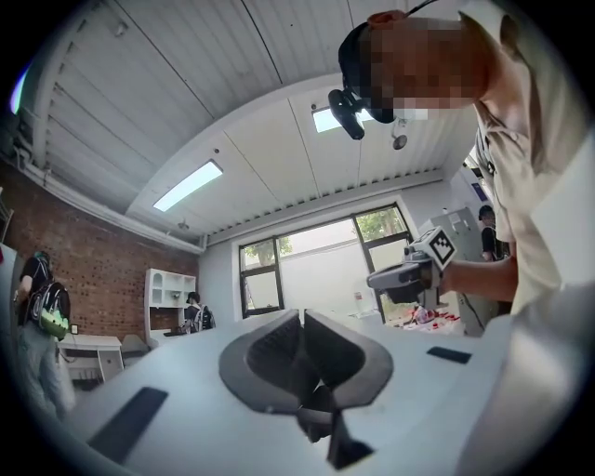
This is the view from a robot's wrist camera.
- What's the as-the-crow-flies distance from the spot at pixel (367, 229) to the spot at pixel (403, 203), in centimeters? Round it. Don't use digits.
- Eighty-three centimetres
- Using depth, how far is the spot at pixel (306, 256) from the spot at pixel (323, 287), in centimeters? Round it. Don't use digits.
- Sixty-eight centimetres
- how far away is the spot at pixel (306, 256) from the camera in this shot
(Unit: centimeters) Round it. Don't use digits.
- Two hundred sixty-nine centimetres
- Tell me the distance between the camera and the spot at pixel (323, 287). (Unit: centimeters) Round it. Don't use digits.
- Two hundred forty-one centimetres
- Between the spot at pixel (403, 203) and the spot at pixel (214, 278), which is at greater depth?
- The spot at pixel (214, 278)
